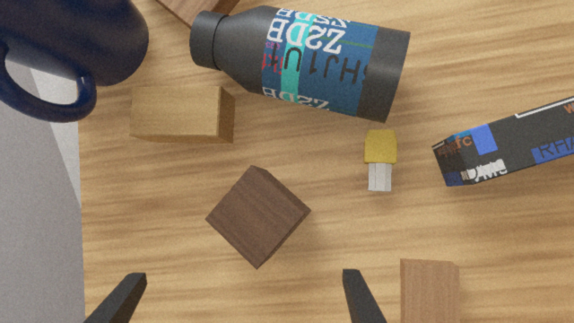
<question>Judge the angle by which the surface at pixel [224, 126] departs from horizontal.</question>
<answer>90°.</answer>
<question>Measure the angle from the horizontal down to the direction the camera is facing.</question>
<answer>79°.</answer>
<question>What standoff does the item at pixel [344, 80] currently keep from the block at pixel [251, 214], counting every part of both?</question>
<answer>4 centimeters.</answer>
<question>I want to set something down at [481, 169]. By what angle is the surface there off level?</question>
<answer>0°.</answer>
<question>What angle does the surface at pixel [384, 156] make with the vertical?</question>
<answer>90°.</answer>
